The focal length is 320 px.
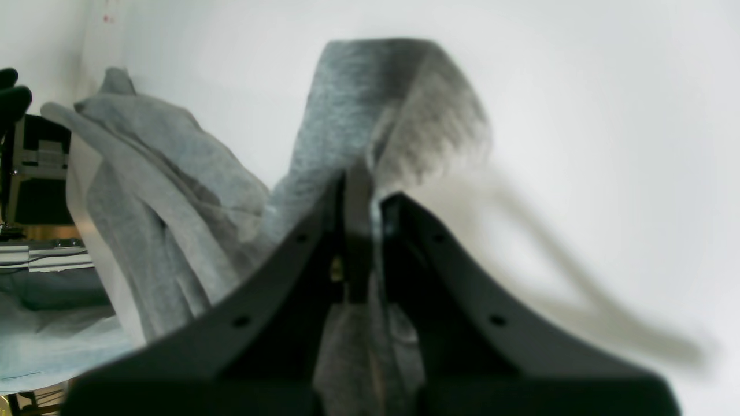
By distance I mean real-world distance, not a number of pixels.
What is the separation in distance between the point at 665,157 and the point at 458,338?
0.304 ft

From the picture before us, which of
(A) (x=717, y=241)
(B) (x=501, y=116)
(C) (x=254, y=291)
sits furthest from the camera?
(B) (x=501, y=116)

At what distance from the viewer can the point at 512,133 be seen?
12.6cm

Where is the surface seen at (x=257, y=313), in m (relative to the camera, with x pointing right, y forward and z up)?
(-0.022, 0.061, -0.020)

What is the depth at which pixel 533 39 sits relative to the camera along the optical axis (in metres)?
0.121

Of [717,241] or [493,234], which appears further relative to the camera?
[493,234]

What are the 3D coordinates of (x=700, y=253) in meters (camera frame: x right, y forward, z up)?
(0.100, 0.094, -0.014)

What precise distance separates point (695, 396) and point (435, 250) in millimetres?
95

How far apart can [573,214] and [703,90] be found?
50 millimetres

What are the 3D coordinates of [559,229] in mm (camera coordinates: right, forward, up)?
(69, 115, -8)

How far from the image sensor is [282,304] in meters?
0.064

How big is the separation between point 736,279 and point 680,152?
40mm

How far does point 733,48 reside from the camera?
0.087 meters

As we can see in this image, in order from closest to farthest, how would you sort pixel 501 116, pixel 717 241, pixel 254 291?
pixel 254 291 → pixel 717 241 → pixel 501 116

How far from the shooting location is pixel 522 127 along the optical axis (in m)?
0.124

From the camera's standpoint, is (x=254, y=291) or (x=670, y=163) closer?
(x=254, y=291)

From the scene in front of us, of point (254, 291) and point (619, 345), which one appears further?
point (619, 345)

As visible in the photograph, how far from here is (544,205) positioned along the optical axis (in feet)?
0.389

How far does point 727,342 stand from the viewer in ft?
0.295

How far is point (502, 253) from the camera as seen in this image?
127 millimetres

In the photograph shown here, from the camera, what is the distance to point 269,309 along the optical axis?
6.1cm

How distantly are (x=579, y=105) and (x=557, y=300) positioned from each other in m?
0.071

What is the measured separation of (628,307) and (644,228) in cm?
2.6
